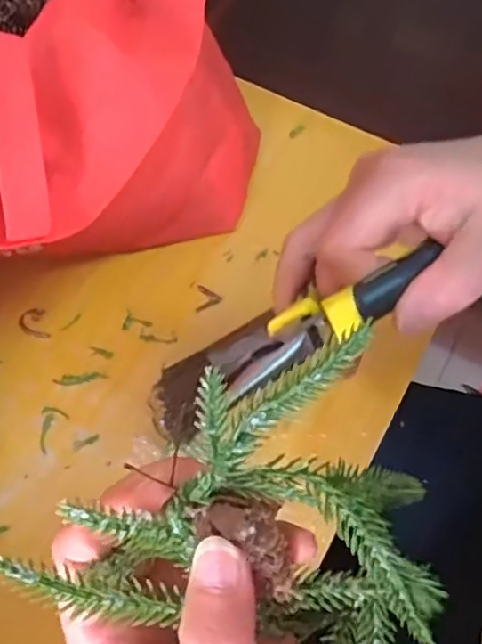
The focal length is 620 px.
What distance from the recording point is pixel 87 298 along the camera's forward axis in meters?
0.420

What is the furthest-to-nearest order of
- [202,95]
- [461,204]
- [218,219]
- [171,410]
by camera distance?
[218,219], [202,95], [171,410], [461,204]

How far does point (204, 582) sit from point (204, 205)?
32.0cm

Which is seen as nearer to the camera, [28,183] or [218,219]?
[28,183]

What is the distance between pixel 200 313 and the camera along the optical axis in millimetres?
424

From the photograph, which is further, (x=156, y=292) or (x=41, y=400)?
(x=156, y=292)

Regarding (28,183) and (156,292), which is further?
(156,292)

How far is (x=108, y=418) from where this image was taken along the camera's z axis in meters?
0.386

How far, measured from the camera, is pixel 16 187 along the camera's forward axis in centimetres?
29.7

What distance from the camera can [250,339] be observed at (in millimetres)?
390

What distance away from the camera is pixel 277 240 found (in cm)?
45.7

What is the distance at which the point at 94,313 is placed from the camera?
41.7 cm

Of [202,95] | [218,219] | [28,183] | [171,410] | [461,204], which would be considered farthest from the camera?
[218,219]

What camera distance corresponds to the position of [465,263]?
0.231m

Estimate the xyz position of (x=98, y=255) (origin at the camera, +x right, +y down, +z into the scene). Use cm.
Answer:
(-10.3, -4.6, 43.1)

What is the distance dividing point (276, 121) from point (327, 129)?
0.042 m

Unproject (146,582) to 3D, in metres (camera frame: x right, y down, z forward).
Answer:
(-0.027, 0.073, 0.168)

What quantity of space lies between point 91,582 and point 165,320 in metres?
0.268

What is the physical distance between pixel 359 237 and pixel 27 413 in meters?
0.254

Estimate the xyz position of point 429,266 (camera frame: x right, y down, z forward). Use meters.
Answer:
(0.067, -0.019, 0.229)

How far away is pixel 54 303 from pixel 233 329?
125mm

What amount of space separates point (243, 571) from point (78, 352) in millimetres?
278

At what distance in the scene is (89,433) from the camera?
0.381 metres
